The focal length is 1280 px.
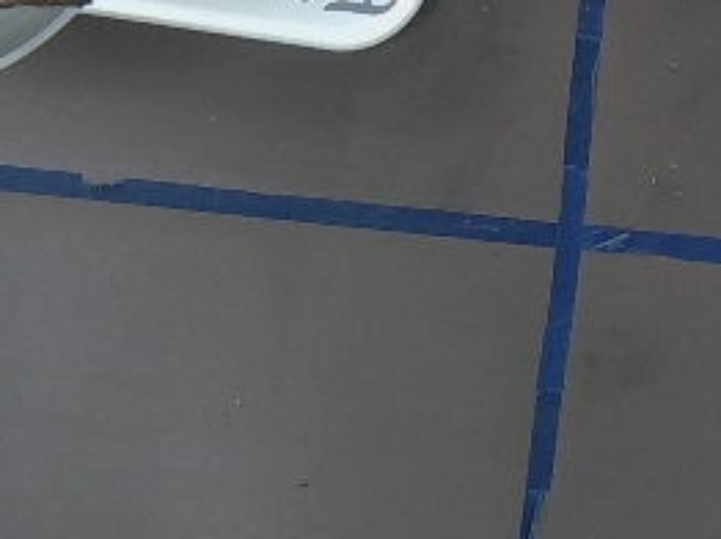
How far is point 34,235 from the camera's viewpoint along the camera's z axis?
0.500m

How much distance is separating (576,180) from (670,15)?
0.071 m

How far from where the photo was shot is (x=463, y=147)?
48.7 cm

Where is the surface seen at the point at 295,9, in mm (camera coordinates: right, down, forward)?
(-24, -98, 487)

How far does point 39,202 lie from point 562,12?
0.692 ft

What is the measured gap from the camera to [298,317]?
49.6 centimetres

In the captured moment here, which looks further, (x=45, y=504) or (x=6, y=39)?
(x=45, y=504)

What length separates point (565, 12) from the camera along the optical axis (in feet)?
1.576

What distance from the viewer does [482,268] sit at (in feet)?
1.606

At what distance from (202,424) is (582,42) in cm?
20.7

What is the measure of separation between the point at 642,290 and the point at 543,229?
4.5 cm

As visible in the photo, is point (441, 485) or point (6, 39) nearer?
point (6, 39)

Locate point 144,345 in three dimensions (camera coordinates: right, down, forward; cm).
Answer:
(-8.2, 2.9, 49.9)

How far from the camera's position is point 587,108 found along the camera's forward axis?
48.2 cm

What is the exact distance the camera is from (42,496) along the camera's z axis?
505mm

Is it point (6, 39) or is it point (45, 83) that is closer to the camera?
point (6, 39)

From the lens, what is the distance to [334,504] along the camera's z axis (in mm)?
500

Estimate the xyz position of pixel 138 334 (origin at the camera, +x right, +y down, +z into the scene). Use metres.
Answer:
(-0.085, 0.025, 0.499)

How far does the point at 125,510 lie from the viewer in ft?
1.653

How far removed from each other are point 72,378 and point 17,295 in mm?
38

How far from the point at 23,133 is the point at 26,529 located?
0.153m
